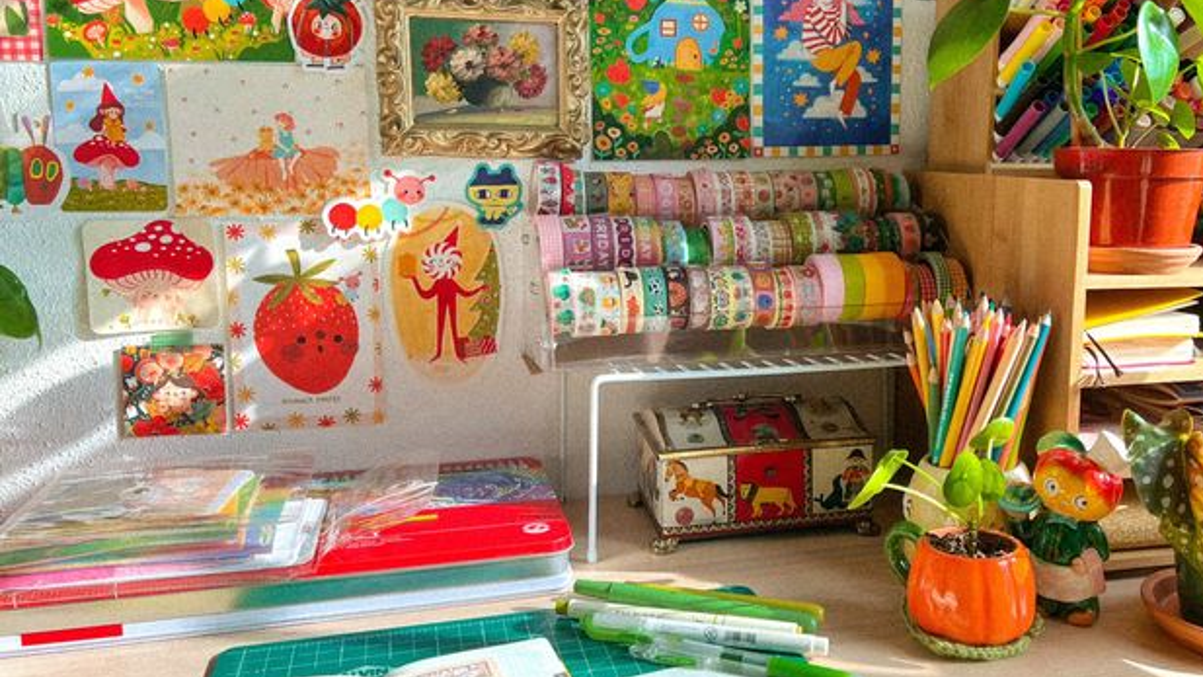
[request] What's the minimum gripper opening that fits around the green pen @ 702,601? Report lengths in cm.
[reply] The green pen @ 702,601: about 1.1cm.
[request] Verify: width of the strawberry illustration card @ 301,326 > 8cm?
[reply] yes
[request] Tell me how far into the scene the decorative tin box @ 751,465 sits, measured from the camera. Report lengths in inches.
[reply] It's roughly 39.6in from the lens.
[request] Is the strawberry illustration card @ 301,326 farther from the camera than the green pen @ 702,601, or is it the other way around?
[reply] The strawberry illustration card, I'd say.
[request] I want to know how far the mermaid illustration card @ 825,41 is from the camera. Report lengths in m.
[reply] It's roughly 1.109m from the lens.
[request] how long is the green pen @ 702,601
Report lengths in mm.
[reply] That's around 135mm.
